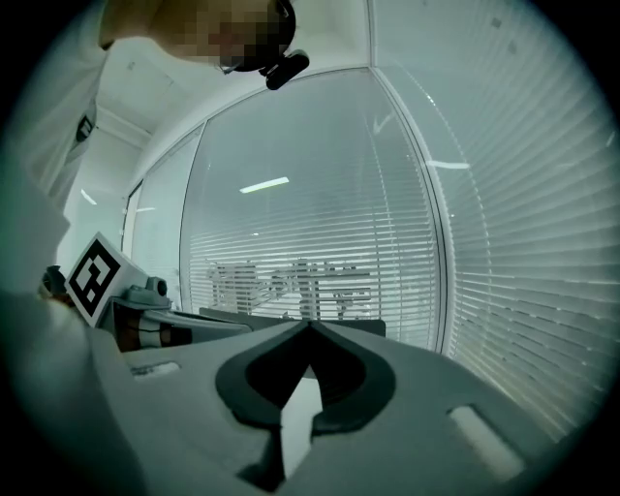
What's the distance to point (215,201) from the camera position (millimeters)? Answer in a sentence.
In camera coordinates, point (215,201) has a depth of 602 millimeters.
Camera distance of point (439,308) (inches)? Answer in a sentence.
Point (439,308) lies at roughly 14.4 inches from the camera.
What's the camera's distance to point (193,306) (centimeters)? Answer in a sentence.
From the viewpoint of this photo, point (193,306) is 57.6 centimeters away.
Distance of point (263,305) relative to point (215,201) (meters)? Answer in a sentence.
distance from point (215,201) to point (263,305) is roughly 0.516 meters
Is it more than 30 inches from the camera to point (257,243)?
no
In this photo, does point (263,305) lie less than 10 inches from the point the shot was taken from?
no
